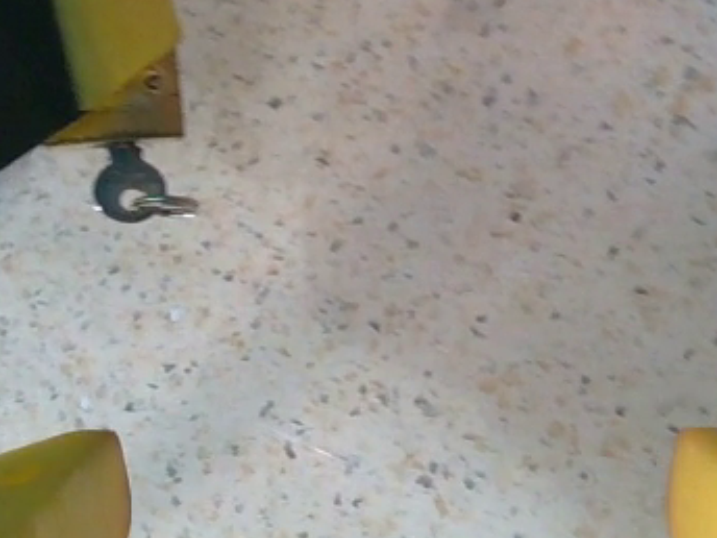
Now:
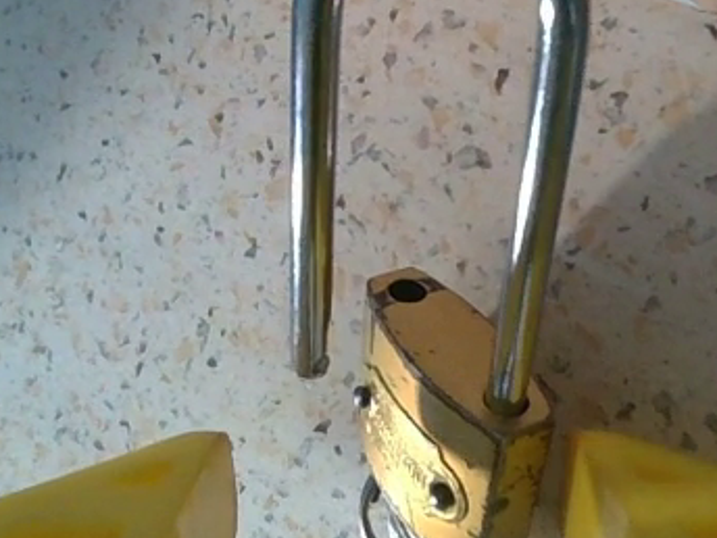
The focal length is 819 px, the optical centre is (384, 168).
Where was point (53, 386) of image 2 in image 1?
[51, 213]
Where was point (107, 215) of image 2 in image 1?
hidden
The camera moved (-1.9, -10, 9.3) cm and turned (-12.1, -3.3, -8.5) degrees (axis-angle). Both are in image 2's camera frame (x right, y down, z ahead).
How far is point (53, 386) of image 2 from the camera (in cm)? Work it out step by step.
In image 1: (51, 213)
Lens distortion: small
Corrected for the turn = (51, 213) rotated by (12.1, 3.3, 8.5) degrees = (110, -6)
Shift in y = -6 - 386 = -392 px
Pixels from centre = -6 - 168 = -174 px
Depth = (focal length × move down - pixels from centre × move ahead) / shift = (819 × (-10) - (-174) × 9.3) / (-392) = (-8190 - (-1618.2)) / (-392) = -6571.8 / (-392) = 16.8 cm
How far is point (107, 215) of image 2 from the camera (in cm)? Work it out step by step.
In image 1: hidden, so can't triangulate
Estimated depth ≈ 16.4 cm
